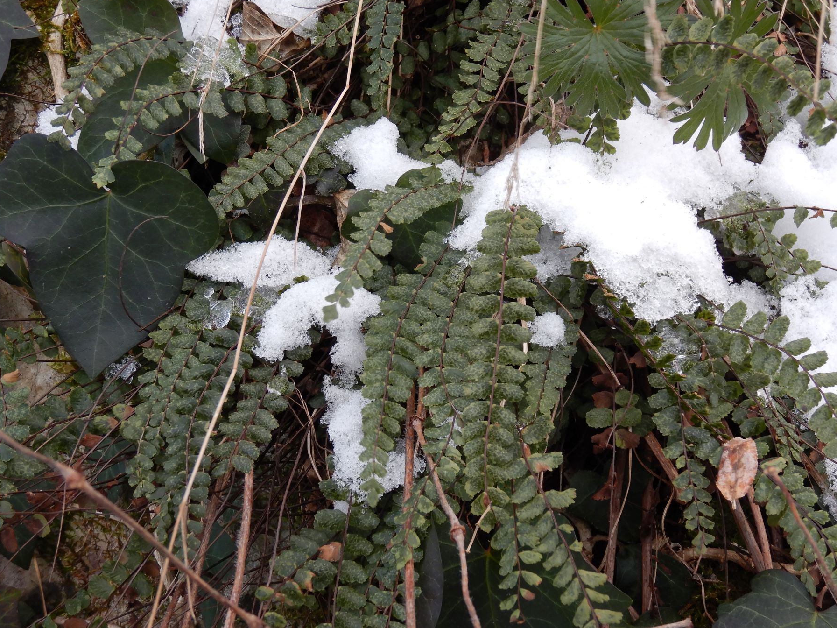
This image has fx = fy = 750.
Prompt: What width must the gripper clear to close on the ivy leaf seen at column 98, row 242? Give it in cm.
Response: 5.3 centimetres

Prompt: What distance is there between the pale dried stalk seen at column 64, row 0 and the ivy leaf seen at column 98, row 242? Give it in cm.
Response: 8.6 centimetres

Prompt: How far is the dead fallen leaf seen at column 737, row 468 from where the picture was taken? Give it in cm.
Response: 15.2 centimetres

Prompt: Need the farther of the pale dried stalk seen at column 64, row 0 and the ivy leaf seen at column 98, row 242 from the camera.
Response: the pale dried stalk

